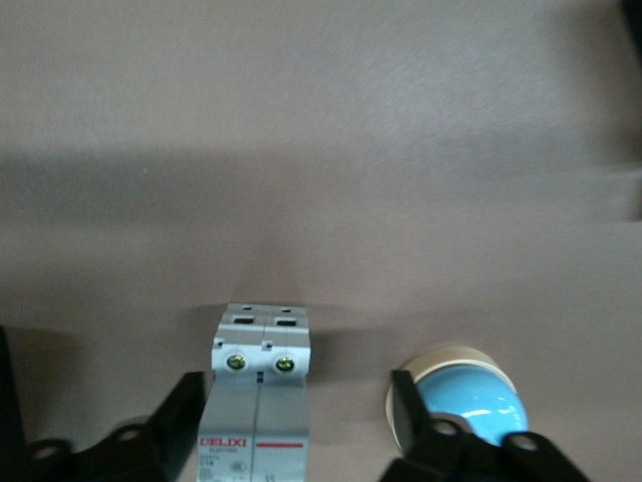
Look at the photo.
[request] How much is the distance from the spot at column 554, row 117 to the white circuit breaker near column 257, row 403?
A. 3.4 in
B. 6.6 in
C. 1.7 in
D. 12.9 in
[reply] B
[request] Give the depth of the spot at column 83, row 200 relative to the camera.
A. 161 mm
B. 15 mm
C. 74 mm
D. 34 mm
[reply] A
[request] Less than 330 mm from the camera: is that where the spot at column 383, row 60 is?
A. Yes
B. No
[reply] A
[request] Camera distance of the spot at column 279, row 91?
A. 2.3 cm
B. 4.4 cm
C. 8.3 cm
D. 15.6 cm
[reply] D
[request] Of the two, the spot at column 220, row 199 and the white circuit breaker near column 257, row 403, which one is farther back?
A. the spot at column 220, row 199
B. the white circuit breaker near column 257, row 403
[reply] A
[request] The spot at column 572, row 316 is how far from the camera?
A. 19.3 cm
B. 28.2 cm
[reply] A
